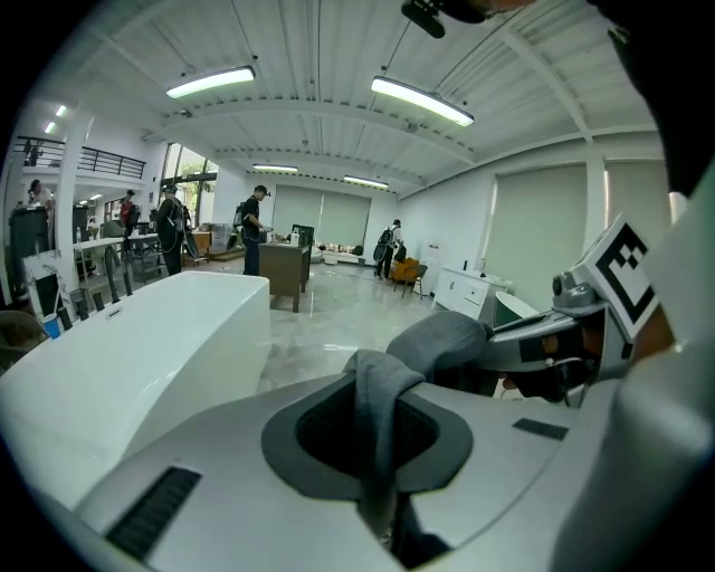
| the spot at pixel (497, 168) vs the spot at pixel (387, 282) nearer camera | the spot at pixel (497, 168) |
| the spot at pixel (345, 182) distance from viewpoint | 15.4 ft |
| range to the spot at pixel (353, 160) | 11.5 ft |
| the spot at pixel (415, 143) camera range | 8.0 ft |
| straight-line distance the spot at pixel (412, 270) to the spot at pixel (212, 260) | 16.4 ft |
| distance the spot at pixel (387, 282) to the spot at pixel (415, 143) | 10.2 ft |
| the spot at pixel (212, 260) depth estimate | 11.7 ft |
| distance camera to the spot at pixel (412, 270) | 11.7 ft |
